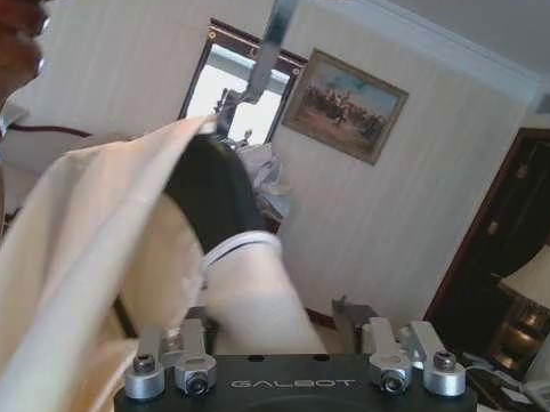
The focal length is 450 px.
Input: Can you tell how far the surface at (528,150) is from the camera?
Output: Somewhere near 3.48 m.
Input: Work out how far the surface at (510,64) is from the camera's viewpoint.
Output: Its depth is about 3.47 m.
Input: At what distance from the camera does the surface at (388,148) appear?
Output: I'd say 3.51 m.
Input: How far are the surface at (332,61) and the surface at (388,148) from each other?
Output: Roughly 0.79 m in a straight line.
